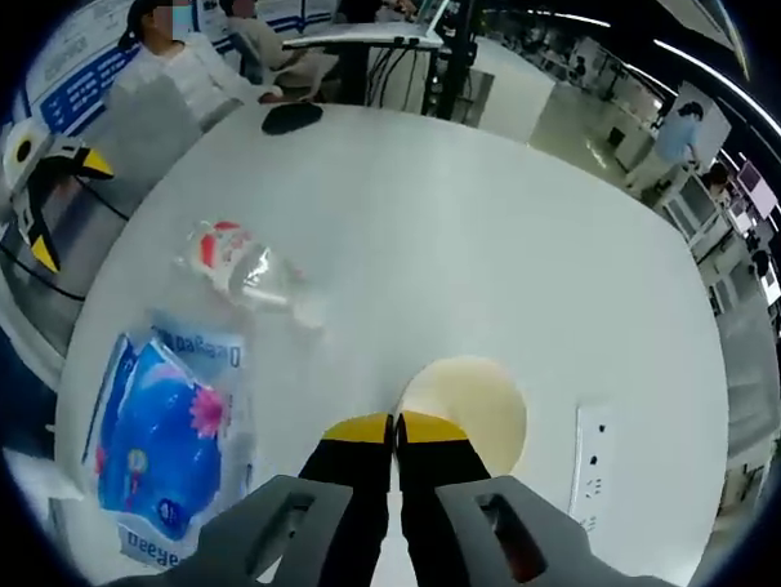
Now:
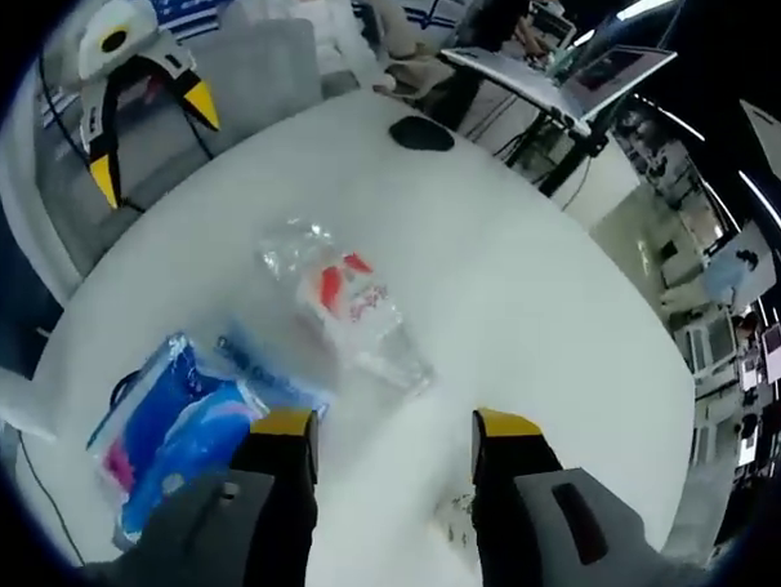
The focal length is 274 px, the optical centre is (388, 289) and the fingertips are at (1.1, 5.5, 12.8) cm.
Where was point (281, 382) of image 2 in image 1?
[197, 342]
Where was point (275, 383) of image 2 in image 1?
[194, 346]
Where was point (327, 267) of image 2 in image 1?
[203, 237]
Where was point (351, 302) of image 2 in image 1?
[222, 252]
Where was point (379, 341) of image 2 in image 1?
[260, 275]
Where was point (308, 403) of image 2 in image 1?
[225, 354]
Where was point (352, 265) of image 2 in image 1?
[221, 228]
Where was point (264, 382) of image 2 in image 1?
[187, 349]
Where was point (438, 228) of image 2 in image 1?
[317, 181]
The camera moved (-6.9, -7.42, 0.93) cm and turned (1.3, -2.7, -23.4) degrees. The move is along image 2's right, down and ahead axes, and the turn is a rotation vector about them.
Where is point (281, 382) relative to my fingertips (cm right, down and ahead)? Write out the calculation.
Match in image 1: (197, 342)
Lens distortion: too large to triangulate
Depth by eye ~ 15.8 cm
Right of the camera ~ -6.8 cm
Down from the camera ~ 5.9 cm
From the fingertips = (right, down, depth) - fingertips = (-6.8, 5.9, 15.8) - (1.1, 5.5, 12.8) = (-7.9, 0.4, 3.0) cm
Is that point where the fingertips would close? no
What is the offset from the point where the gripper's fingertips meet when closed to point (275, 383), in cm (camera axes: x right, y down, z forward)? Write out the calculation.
Match in image 1: (194, 346)
Lens distortion: too large to triangulate
Depth by eye ~ 15.8 cm
Right of the camera ~ -7.3 cm
Down from the camera ~ 6.1 cm
From the fingertips = (right, down, depth) - fingertips = (-7.3, 6.1, 15.8) - (1.1, 5.5, 12.8) = (-8.4, 0.6, 3.0) cm
Is that point where the fingertips would close? no
